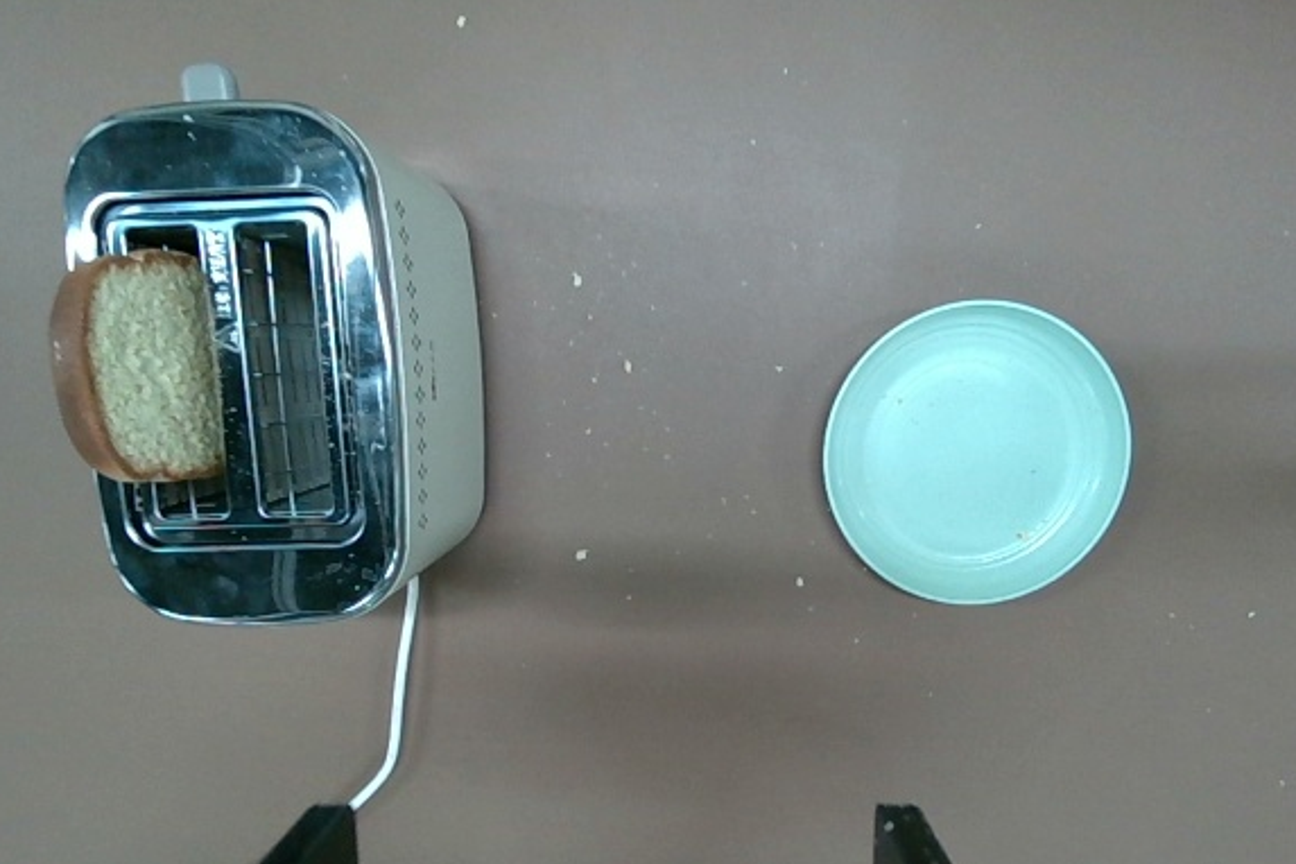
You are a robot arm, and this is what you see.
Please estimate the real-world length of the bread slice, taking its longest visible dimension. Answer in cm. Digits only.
9.9
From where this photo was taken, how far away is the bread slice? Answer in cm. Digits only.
38.4
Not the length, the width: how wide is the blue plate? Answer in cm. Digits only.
19.7
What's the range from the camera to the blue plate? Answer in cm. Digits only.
57.9
